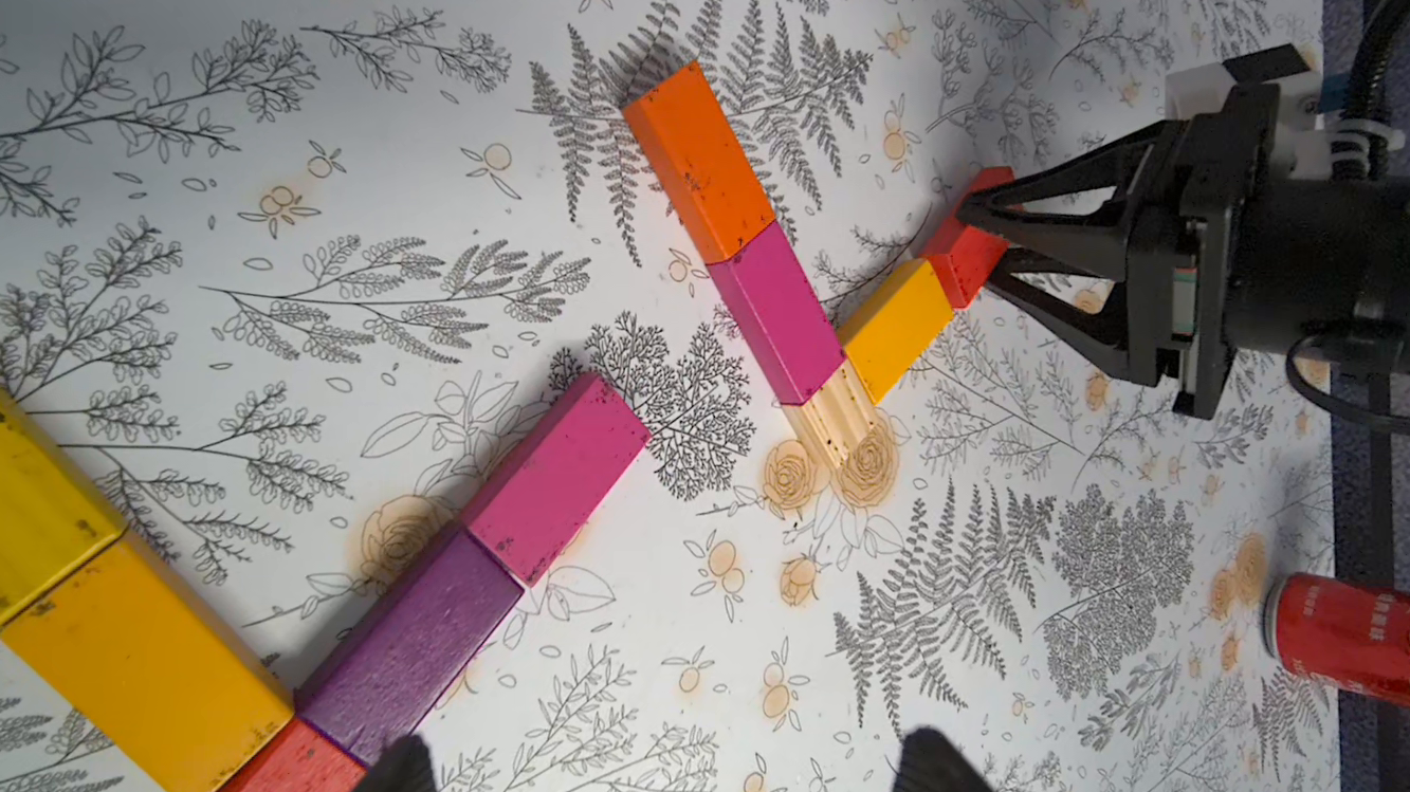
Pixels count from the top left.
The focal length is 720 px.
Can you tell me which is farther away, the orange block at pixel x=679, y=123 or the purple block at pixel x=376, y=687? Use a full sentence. Seen from the camera, of the orange block at pixel x=679, y=123 and the purple block at pixel x=376, y=687 the further one is the orange block.
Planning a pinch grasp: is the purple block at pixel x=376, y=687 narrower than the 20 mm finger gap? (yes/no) no
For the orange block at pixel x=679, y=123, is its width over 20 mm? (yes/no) yes
